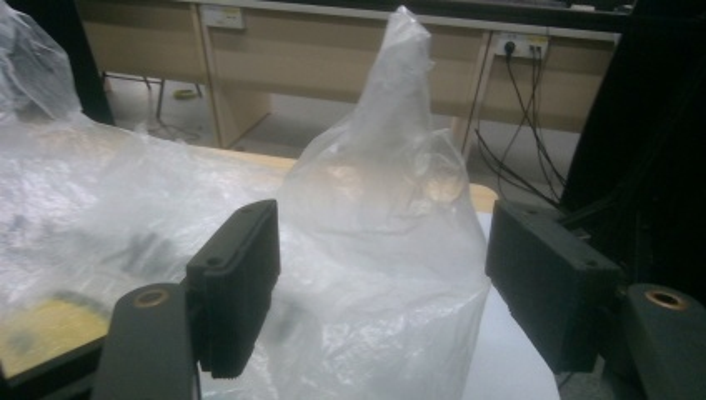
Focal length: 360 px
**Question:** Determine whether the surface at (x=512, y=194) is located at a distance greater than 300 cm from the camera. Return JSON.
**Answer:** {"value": false}

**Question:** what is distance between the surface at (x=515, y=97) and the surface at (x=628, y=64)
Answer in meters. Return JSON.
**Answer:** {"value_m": 0.481}

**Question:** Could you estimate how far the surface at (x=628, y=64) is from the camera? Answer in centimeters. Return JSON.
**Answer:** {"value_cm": 98.0}

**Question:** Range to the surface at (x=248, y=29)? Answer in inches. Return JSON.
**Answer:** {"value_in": 59.8}

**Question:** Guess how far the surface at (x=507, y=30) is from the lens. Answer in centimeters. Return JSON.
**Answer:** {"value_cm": 134.3}

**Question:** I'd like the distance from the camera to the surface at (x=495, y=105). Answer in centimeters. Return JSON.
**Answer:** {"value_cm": 150.4}

